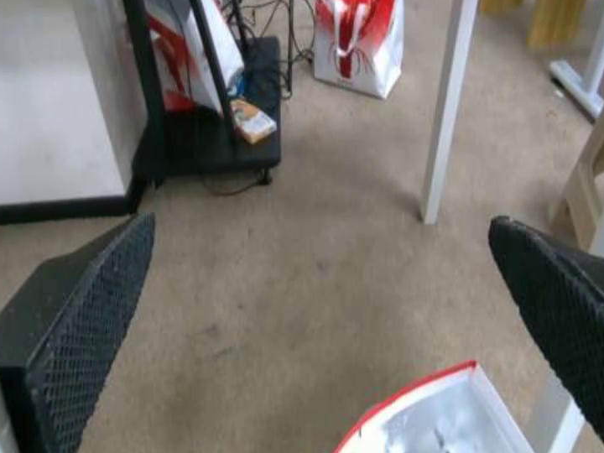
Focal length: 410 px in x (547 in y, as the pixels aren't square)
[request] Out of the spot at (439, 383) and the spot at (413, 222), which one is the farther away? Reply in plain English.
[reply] Between the spot at (439, 383) and the spot at (413, 222), the greater distance from the camera belongs to the spot at (413, 222).
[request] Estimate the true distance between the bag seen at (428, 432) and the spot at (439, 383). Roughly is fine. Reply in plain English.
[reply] The Euclidean distance from the bag seen at (428, 432) to the spot at (439, 383) measures 62 mm.
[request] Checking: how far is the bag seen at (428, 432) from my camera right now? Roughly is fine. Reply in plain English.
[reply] The range from the camera to the bag seen at (428, 432) is 485 mm.
